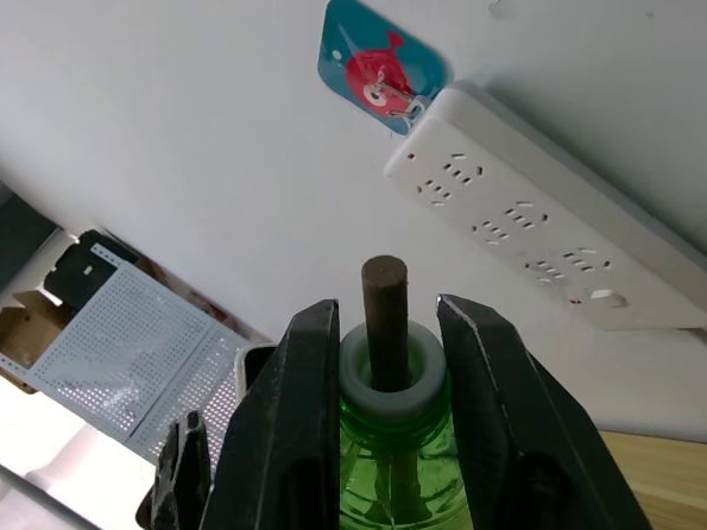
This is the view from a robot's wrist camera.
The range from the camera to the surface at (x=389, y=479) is 89 mm.
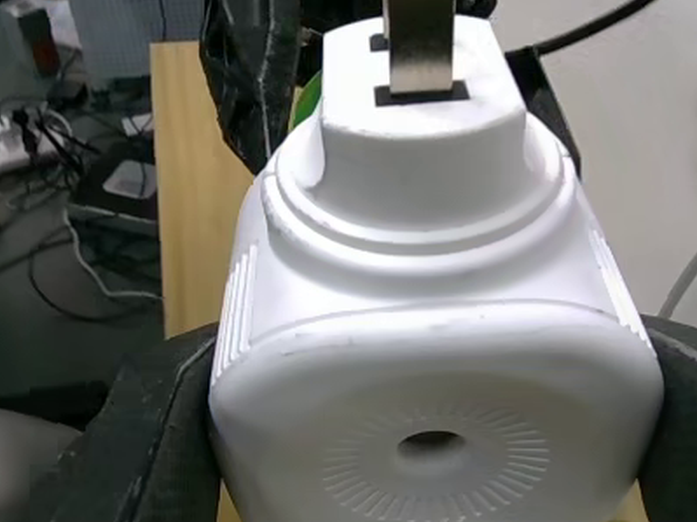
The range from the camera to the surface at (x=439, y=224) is 74 mm.
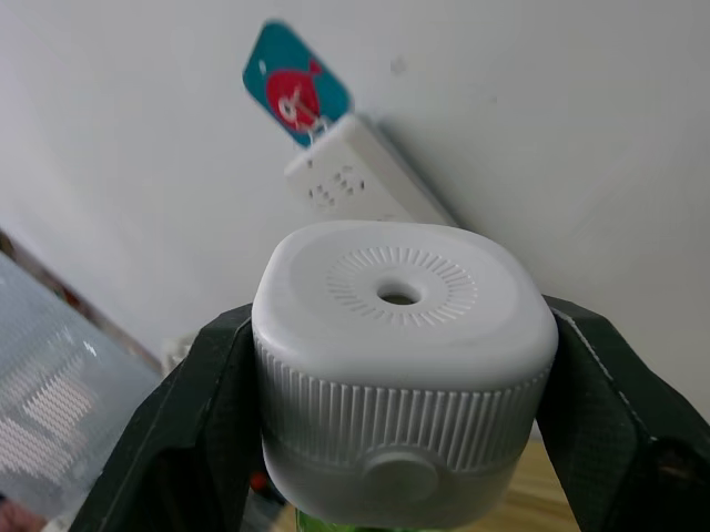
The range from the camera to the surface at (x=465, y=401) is 66 mm.
